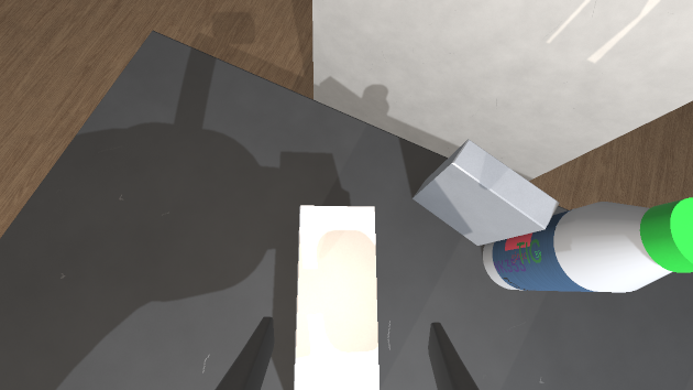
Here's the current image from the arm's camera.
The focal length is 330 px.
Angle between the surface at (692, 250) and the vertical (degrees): 90
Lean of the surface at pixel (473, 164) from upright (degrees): 90
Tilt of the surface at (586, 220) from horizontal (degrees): 69
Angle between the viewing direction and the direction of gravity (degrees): 16
